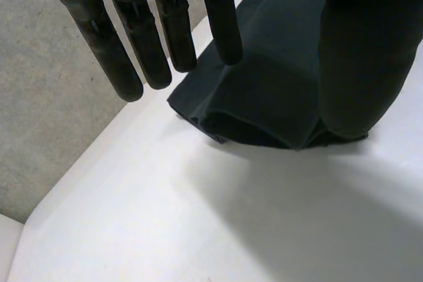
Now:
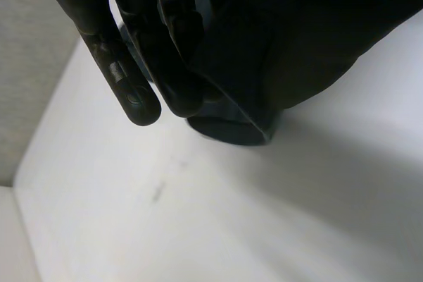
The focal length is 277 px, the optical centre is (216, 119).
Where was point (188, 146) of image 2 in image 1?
[244, 271]
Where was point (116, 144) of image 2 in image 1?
[136, 217]
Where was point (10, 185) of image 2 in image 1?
[23, 223]
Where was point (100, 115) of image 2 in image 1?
[134, 169]
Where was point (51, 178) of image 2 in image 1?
[56, 230]
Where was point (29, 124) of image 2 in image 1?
[67, 157]
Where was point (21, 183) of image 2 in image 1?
[32, 223]
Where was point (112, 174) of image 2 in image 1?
[116, 262]
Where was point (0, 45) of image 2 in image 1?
[68, 71]
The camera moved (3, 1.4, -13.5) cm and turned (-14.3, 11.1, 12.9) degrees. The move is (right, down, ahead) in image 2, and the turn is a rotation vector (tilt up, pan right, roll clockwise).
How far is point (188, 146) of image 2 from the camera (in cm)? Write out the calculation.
Same point in image 1: (244, 271)
Lens distortion: small
Corrected for the turn = (244, 271) rotated by (14.3, -11.1, -12.9) degrees = (213, 187)
Parallax in y = 187 - 146 = 41 px
Pixels from centre = 187 - 119 = 68 px
Depth = (focal length * move down - pixels from centre * move ahead) / parallax = (277 * 1.4 - 68 * (-13.5)) / 41 = (387.8 - (-918)) / 41 = 1305.8 / 41 = 31.8 cm
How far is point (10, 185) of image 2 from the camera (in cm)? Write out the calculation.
Same point in image 1: (23, 223)
Lens distortion: small
Corrected for the turn = (23, 223) rotated by (14.3, -11.1, -12.9) degrees = (-23, 208)
Parallax in x = -23 - 10 = -33 px
Pixels from centre = -23 - 216 = -239 px
Depth = (focal length * move right - pixels from centre * move ahead) / parallax = (277 * 3 - (-239) * (-13.5)) / (-33) = (831 - 3226.5) / (-33) = -2395.5 / (-33) = 72.6 cm
